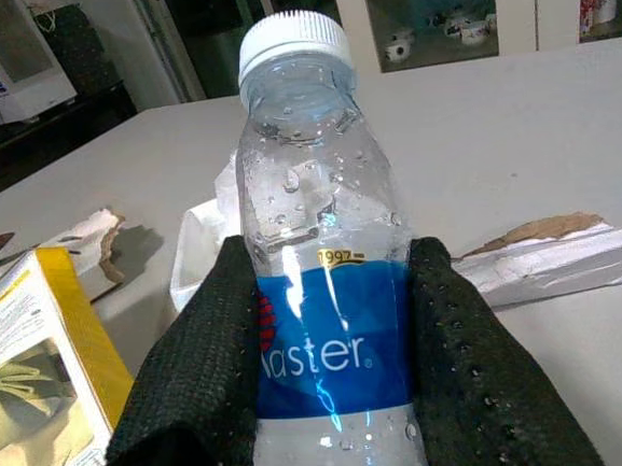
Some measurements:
Is it the case that the spot at 354,116 lies farther from the camera than the spot at 365,352? Yes
In the actual world, the spot at 348,62 is how far from the spot at 279,38 (inches)? 0.7 inches
What's the depth to the spot at 86,391 (inches)? 6.3 inches
What depth would a depth sensor at the camera report for the spot at 282,293 (inches)? 3.0 inches
Work out how far the spot at 348,62 is from the camera's viewpoint. In inches, please. 3.8 inches
How far back from the lens is the spot at 279,38 (inches)? 3.4 inches
The spot at 305,239: more than 5.4 inches from the lens or not? No
How far apart, point to point, are the spot at 282,293 and the spot at 305,239 (inches)? 0.4 inches
